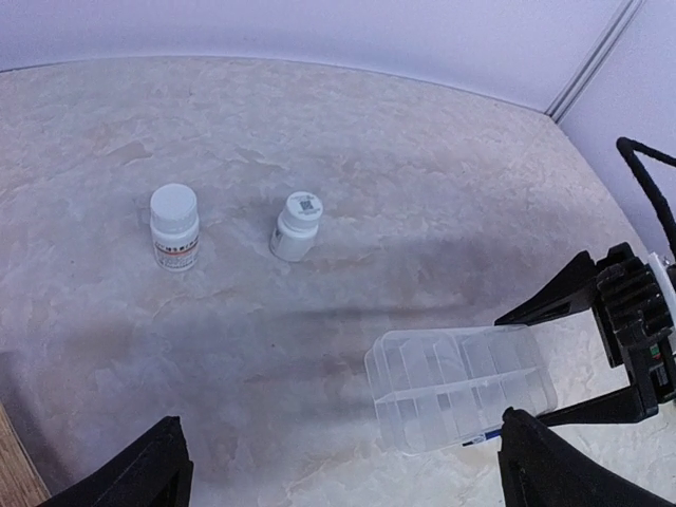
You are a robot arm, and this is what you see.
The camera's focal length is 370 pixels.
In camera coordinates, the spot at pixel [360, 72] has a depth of 0.505 metres.
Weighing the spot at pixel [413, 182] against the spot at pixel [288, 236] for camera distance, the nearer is the spot at pixel [288, 236].
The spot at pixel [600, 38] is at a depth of 0.569 metres.
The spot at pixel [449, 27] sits 0.513 metres from the camera.
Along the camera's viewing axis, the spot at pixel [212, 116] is 0.352 metres out.
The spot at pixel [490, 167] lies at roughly 0.459 metres from the camera.
